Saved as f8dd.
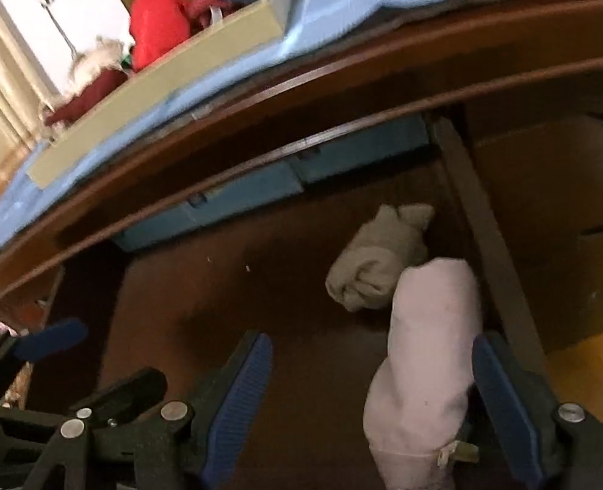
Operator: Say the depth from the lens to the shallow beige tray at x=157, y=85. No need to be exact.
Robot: 27cm
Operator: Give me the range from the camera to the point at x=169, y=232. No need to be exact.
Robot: 43cm
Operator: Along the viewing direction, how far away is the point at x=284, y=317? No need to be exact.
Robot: 30cm
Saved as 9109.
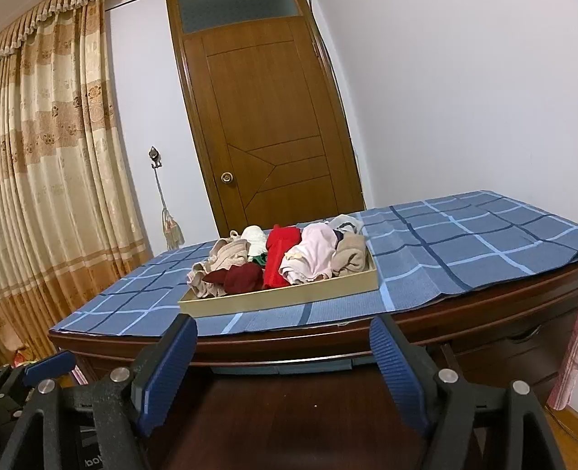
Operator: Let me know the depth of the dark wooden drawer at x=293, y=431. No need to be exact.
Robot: 33cm
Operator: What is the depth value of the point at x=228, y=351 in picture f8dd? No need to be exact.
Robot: 30cm
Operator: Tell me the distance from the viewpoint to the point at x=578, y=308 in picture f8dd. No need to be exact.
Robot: 47cm
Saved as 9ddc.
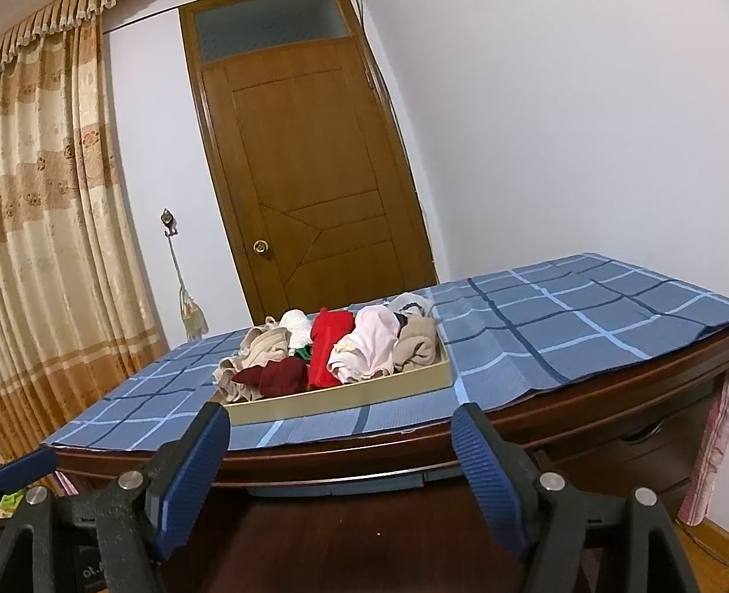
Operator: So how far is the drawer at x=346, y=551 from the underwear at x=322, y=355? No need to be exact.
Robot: 25cm
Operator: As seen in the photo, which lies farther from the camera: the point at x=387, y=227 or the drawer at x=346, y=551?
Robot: The point at x=387, y=227
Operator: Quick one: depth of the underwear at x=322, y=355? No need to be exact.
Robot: 44cm
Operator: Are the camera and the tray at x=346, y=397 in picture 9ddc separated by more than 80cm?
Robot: No
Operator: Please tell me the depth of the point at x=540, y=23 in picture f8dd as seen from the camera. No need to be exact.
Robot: 15cm
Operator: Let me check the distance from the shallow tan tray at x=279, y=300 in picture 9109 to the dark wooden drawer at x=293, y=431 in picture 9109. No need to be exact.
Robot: 20cm
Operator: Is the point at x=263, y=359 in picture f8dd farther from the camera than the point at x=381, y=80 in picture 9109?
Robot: No
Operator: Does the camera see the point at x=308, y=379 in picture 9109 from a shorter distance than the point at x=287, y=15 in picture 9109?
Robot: Yes
